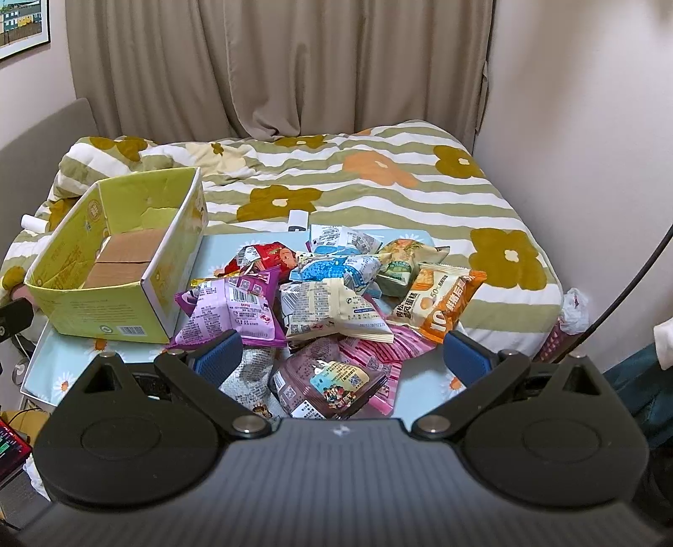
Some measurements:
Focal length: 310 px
Input: Before the grasp: does the orange packet at (442,289) fit within a 2 inches grip aperture? Yes or no?
Output: no
